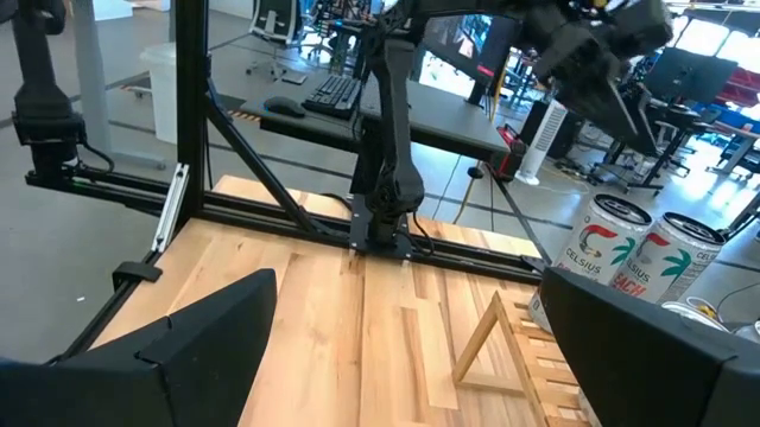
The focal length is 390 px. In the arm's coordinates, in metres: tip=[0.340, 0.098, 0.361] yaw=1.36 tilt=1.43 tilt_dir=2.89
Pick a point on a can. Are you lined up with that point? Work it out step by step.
Can: at (679, 248)
Going straight down, the gripper lands: below the picture
Gap right in the picture ≈ 0.299 m
Gap up in the picture ≈ 0.213 m
Picture right, in the arm's axes = (cos(yaw), sin(yaw)) = (cos(1.36), sin(1.36)) = (0.209, 0.978)
Picture up, in the arm's axes = (-sin(yaw), cos(yaw)) = (-0.978, 0.209)
Move = gap right · picture right + gap up · picture up = 0.299 · (0.209, 0.978) + 0.213 · (-0.978, 0.209) = (-0.146, 0.337) m
Target = tip + move = (0.340, 0.098) + (-0.146, 0.337) = (0.194, 0.435) m
Distance to move = √((-0.146)² + 0.337²) = 0.367 m
Lined up (within 0.02 m)? 0.367 ≥ 0.02, so no
